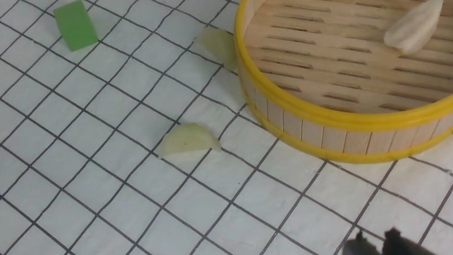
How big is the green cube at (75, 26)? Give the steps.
Real span ≈ 5.1 cm
Edges: (66, 4), (83, 46)
Span in pixels = √((83 − 66)² + (46 − 4)²) = 45 px
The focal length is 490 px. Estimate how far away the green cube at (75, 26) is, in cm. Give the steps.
Depth = focal length × real span / span in pixels = 490 × 5.1 / 45 = 55.5 cm
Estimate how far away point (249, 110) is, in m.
0.481
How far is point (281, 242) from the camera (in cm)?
40.9
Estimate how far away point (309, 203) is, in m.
0.420
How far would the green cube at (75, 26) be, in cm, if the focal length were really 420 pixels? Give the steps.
Depth = focal length × real span / span in pixels = 420 × 5.1 / 45 = 47.6 cm
